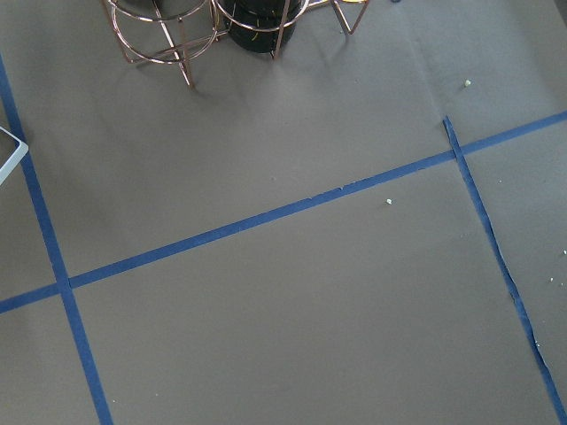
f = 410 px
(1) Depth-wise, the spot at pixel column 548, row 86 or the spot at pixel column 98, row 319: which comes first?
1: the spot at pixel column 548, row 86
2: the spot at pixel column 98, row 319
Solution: 2: the spot at pixel column 98, row 319
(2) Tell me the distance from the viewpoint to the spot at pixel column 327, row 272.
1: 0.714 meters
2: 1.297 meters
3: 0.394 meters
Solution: 3: 0.394 meters
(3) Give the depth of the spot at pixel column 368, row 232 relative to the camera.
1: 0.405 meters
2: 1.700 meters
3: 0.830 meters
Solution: 1: 0.405 meters
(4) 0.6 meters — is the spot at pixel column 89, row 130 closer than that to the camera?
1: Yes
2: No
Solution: 1: Yes
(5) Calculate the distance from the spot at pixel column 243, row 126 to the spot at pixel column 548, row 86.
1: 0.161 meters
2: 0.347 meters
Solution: 2: 0.347 meters
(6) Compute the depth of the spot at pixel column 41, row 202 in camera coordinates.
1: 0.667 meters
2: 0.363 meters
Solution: 2: 0.363 meters
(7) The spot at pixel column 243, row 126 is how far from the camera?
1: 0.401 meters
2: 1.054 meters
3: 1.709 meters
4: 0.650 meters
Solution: 1: 0.401 meters
